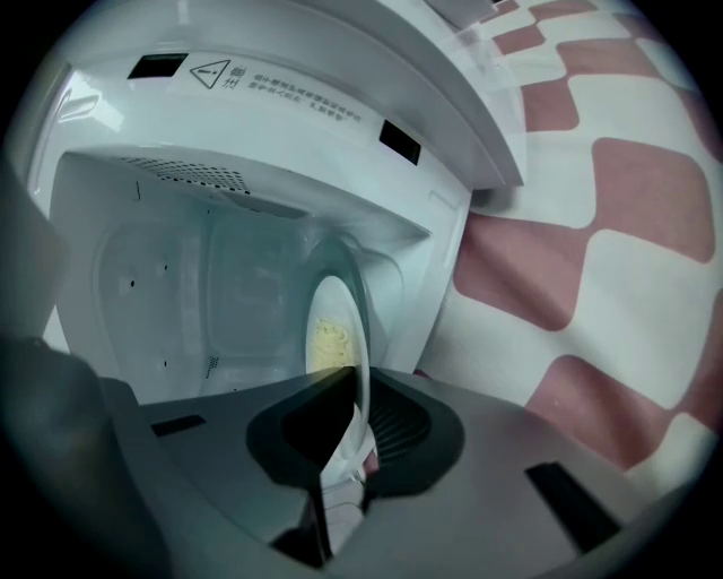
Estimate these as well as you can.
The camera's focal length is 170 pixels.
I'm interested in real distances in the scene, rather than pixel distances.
The spot at column 477, row 295 and the spot at column 388, row 251 are 7.0 centimetres apart.
From the viewpoint of this photo, the spot at column 388, row 251 is 11.8 centimetres away.
The spot at column 477, row 295 sits 10.5 centimetres from the camera.
The range from the camera to the spot at column 392, row 153 is 6.0 centimetres.
Relative to the camera, the spot at column 262, row 365 sits at a depth of 29.3 centimetres.
The camera sees the spot at column 297, row 359 at a depth of 29.1 centimetres.
